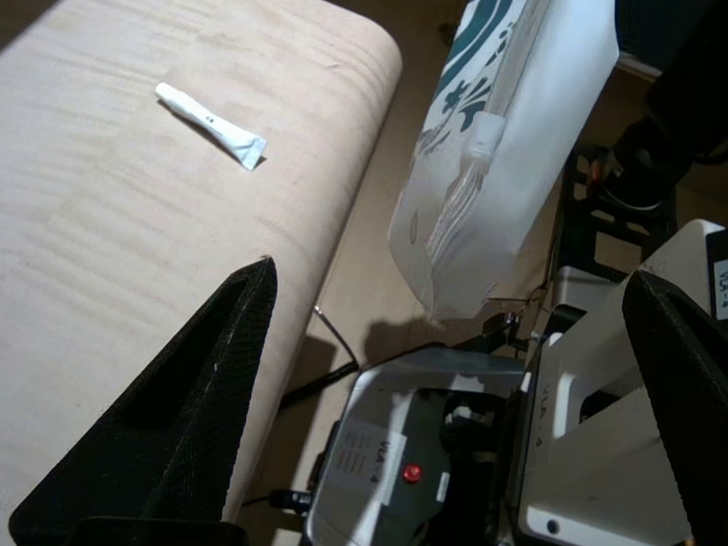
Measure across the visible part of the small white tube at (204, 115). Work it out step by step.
True span ≈ 7.5 cm
Endpoints: (162, 82), (261, 159)
Span in the image = √((261 - 162)² + (159 - 82)²) = 125 px
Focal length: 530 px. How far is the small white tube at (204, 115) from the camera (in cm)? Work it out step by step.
Depth = focal length · true span / span in the image = 530 · 7.5 / 125 = 31.8 cm
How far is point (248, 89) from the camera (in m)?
0.336
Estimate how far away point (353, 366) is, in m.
1.060
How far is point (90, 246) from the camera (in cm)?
25.8
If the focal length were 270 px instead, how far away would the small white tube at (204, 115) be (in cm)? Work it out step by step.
Depth = focal length · true span / span in the image = 270 · 7.5 / 125 = 16.2 cm
